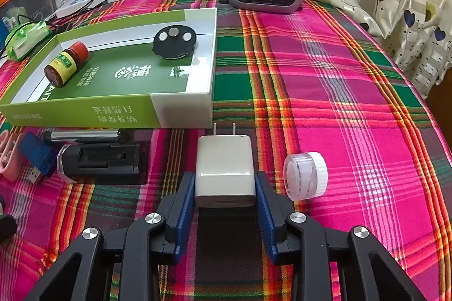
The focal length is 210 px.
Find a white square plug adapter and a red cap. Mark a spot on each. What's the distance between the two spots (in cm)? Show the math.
White square plug adapter: at (225, 179), depth ~ 10.9 cm
Red cap: at (80, 50), depth ~ 20.1 cm
Offset in the image plane ~ 20.5 cm
Depth offset = 20.1 - 10.9 = 9.2 cm
Straight-line distance = sqrt(offset in the image plane**2 + depth offset**2) = sqrt(20.5**2 + 9.2**2) = 22.5 cm
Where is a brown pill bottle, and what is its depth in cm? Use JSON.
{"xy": [63, 67], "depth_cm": 18.0}
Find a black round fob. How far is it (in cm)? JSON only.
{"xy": [175, 42], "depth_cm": 20.6}
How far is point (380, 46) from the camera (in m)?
0.252
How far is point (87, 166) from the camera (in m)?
0.115
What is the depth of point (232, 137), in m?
0.129
